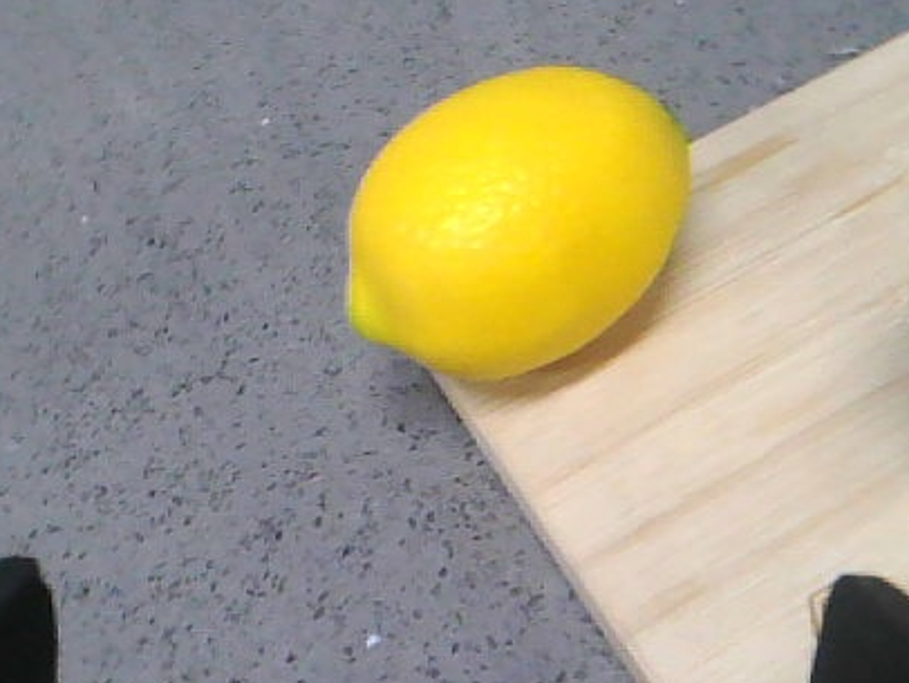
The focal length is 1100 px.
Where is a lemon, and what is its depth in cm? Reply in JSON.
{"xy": [518, 216], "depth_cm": 22.7}
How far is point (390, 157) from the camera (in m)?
0.246
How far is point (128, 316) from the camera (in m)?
0.351
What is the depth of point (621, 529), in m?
0.237
